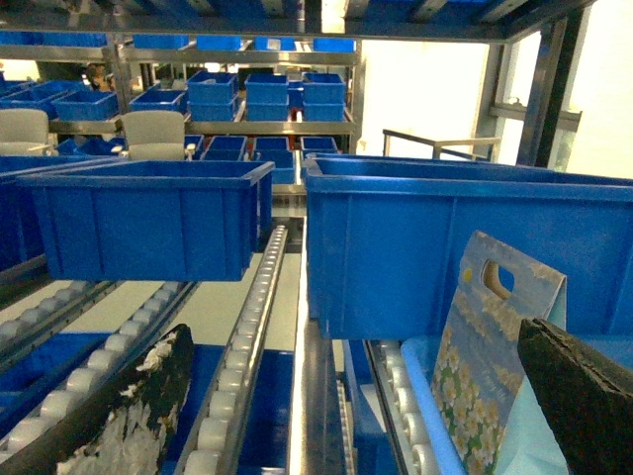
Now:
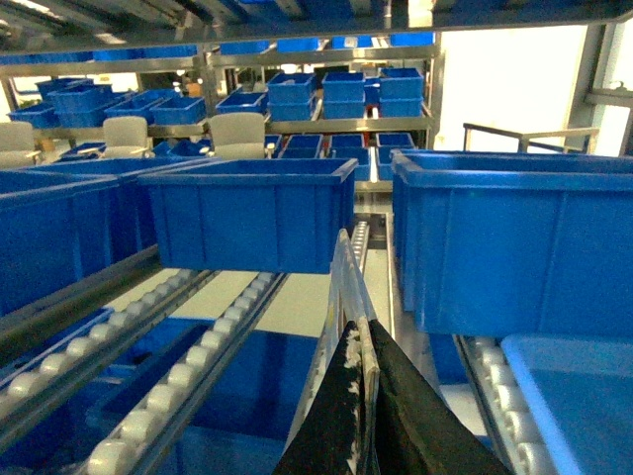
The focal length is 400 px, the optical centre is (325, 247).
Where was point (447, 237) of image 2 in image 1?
[347, 243]
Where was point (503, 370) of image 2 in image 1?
[403, 372]
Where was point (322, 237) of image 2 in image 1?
[233, 242]
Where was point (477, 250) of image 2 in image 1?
[377, 255]
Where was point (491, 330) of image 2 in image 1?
[395, 333]
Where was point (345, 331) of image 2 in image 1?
on the gripper
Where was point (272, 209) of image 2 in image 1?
[177, 213]
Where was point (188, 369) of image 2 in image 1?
[67, 396]
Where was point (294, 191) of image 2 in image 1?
[200, 195]
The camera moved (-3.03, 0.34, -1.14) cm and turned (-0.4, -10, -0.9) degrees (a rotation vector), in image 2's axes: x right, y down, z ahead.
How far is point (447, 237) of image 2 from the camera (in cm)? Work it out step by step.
Match in image 1: (347, 243)
Lens distortion: small
Corrected for the turn = (347, 243) rotated by (0.4, 10, 0.9) degrees = (419, 241)
Disparity in x = 419 - 447 = -28 px
Pixels from centre = 419 - 325 = 94 px
Depth = (focal length × move right - pixels from centre × move ahead) / disparity = (400 × (-3.03) - 94 × (-1.14)) / (-28) = (-1212 - (-107.16)) / (-28) = -1104.84 / (-28) = 39.5 cm
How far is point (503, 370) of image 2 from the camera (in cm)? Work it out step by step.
Match in image 1: (403, 372)
Lens distortion: small
Corrected for the turn = (403, 372) rotated by (0.4, 10, 0.9) degrees = (476, 377)
Disparity in x = 476 - 503 = -27 px
Pixels from centre = 476 - 325 = 151 px
Depth = (focal length × move right - pixels from centre × move ahead) / disparity = (400 × (-3.03) - 151 × (-1.14)) / (-27) = (-1212 - (-172.14)) / (-27) = -1039.86 / (-27) = 38.5 cm
